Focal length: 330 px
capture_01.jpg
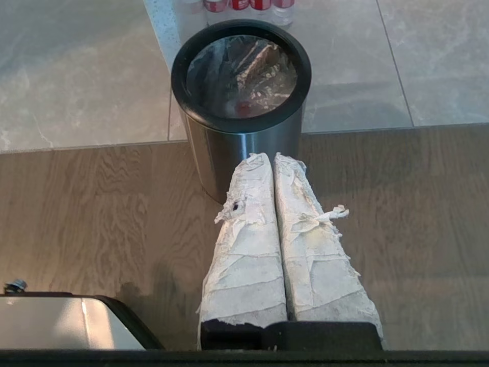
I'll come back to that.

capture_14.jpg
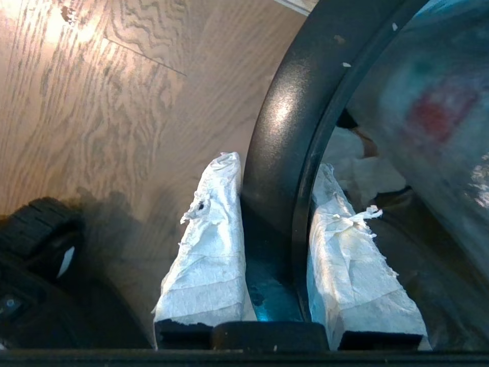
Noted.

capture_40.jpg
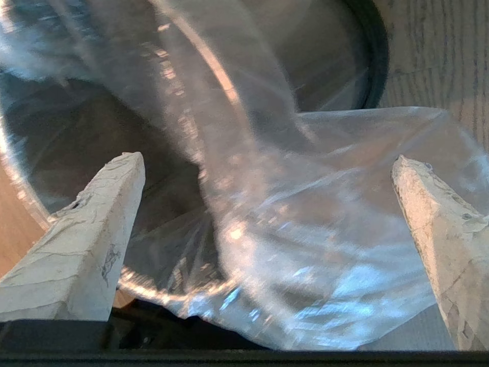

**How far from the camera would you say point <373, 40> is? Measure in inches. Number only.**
14.7

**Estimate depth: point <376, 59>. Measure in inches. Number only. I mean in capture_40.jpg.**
15.1

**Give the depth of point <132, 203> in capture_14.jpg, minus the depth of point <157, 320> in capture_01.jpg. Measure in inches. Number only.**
-6.3

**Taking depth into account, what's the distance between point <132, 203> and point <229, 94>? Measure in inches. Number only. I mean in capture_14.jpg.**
8.9

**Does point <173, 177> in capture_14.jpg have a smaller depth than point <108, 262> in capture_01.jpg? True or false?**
True.

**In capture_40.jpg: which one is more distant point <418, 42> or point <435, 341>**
point <435, 341>

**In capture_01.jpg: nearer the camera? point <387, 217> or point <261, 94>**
point <261, 94>

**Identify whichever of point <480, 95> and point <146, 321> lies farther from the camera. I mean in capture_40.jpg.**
point <146, 321>

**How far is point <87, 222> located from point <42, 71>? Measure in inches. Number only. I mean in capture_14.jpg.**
9.5

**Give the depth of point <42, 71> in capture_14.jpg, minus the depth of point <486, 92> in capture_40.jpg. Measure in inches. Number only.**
5.6

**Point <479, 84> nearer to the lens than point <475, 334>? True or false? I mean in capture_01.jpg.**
False.

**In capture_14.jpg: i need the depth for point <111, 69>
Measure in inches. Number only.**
18.6

